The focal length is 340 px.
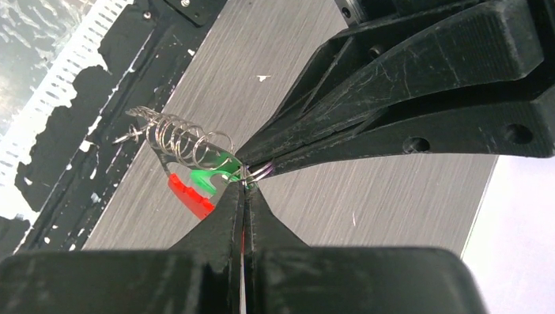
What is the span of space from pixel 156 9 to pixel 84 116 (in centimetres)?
16.0

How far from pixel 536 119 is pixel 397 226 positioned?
599 millimetres

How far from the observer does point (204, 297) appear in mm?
45

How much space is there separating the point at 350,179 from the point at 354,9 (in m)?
0.46

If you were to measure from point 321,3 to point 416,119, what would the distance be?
0.48 metres

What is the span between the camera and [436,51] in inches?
4.33

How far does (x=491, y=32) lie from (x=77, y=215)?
0.42 metres

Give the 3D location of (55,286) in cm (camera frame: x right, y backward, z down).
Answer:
(-2.1, -3.1, 1.2)

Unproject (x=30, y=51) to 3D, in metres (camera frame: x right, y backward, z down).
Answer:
(-0.269, -0.348, -0.116)

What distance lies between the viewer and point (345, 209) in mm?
598

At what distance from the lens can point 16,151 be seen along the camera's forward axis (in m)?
0.35

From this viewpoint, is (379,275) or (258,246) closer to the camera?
(379,275)

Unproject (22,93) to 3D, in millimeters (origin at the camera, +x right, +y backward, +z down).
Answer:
(-277, -347, -69)

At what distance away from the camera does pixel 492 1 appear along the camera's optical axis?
0.315 feet

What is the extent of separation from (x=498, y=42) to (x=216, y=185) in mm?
130

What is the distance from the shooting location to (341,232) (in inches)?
23.48

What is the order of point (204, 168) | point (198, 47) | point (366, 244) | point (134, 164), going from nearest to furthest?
point (204, 168), point (134, 164), point (198, 47), point (366, 244)

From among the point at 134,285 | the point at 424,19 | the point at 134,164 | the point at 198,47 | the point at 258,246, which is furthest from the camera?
the point at 198,47

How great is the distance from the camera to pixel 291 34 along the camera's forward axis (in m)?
0.52

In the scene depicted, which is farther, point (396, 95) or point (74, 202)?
point (74, 202)

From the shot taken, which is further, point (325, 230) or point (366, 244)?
point (366, 244)

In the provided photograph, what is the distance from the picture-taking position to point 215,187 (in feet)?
0.58

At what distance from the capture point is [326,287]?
0.109 ft
